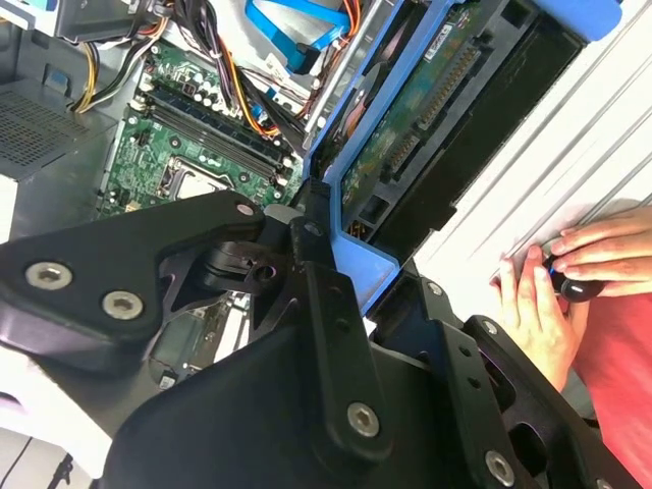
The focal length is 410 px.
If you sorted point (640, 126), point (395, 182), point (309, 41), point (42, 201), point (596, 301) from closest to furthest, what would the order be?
1. point (395, 182)
2. point (42, 201)
3. point (309, 41)
4. point (640, 126)
5. point (596, 301)

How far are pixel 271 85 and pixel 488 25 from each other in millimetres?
268

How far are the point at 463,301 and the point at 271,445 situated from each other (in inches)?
19.61

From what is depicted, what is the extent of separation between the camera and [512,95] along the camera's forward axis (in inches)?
3.83

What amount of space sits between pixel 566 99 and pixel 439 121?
1.201 feet

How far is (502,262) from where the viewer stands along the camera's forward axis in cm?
47.9

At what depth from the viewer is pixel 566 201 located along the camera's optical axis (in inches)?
17.56

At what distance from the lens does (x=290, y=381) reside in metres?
0.075

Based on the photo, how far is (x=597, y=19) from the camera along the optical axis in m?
0.089

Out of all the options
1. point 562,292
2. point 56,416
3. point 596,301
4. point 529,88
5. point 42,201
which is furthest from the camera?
point 596,301

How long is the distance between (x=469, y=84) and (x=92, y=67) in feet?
1.173

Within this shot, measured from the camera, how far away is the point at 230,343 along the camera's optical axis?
0.474 m

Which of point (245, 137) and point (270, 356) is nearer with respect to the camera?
point (270, 356)

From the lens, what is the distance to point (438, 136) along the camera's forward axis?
0.355 ft

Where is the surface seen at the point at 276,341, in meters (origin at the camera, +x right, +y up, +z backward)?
(-0.010, -0.020, -0.082)

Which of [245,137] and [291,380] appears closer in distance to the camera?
[291,380]

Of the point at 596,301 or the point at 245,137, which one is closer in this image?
the point at 245,137

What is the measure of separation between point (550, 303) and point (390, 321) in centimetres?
40.8

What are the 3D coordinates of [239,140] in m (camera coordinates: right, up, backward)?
(-0.082, 0.098, -0.389)

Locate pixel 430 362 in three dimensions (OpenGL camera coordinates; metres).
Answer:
(0.026, -0.030, -0.099)

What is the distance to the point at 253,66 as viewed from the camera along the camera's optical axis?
0.336m

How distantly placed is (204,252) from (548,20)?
3.85 inches

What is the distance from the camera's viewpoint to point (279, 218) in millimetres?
125
